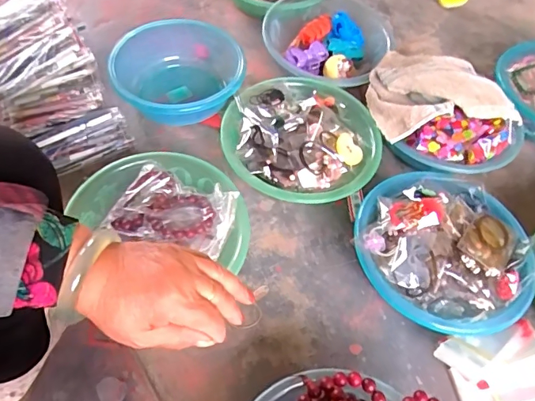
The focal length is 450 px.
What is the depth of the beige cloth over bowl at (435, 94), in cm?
71.7
